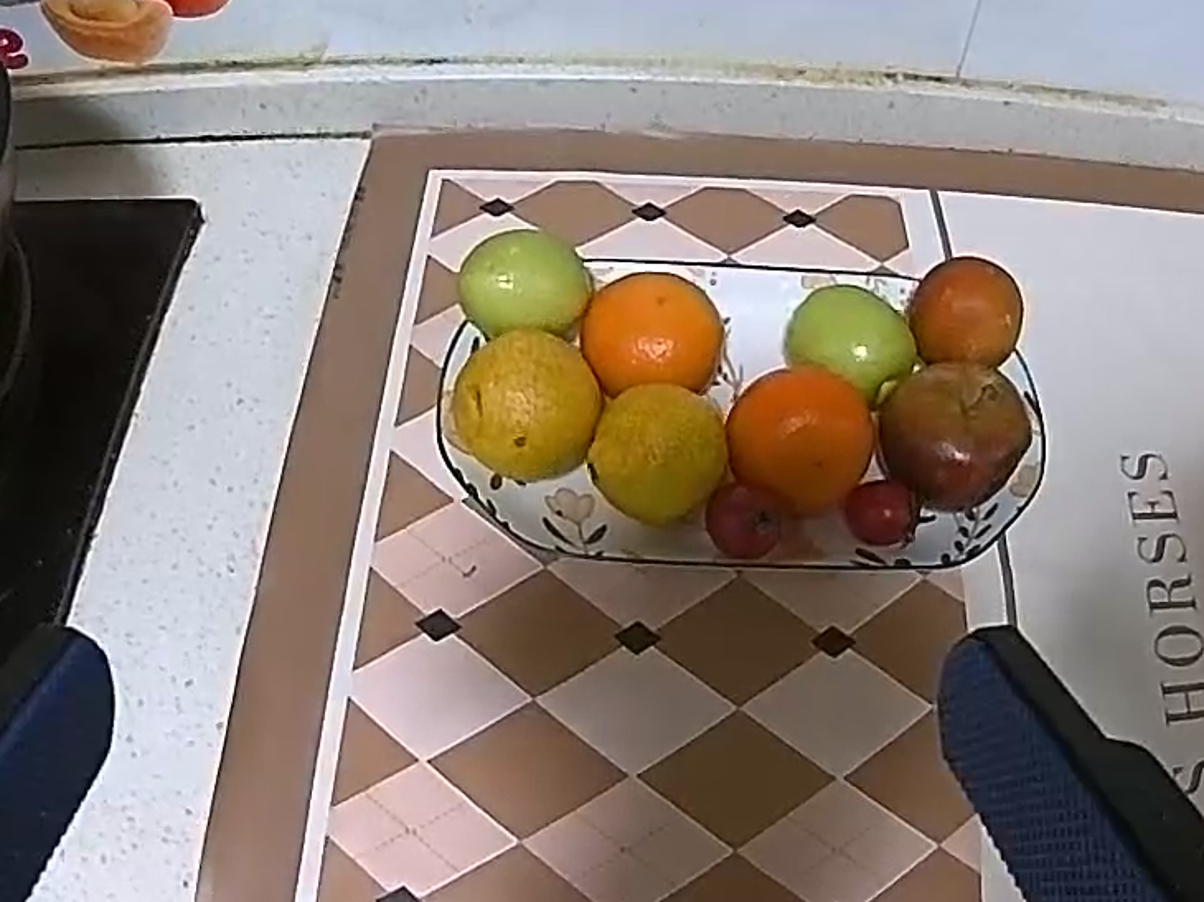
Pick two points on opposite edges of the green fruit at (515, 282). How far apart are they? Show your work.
Actual size ≈ 5.8 cm
Opposite edges: (457, 286), (589, 278)
Size in the image = √((589 − 457)² + (286 − 278)²) = 132 px
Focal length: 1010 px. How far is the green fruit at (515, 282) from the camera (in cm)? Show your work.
Distance from the camera = focal length × actual size ÷ size in the image = 1010 × 5.8 ÷ 132 = 44.4 cm
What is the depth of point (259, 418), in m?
0.478
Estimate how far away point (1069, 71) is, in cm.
51.8
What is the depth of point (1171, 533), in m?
0.407
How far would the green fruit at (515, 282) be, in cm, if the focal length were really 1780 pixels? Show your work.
Distance from the camera = focal length × actual size ÷ size in the image = 1780 × 5.8 ÷ 132 = 78.2 cm
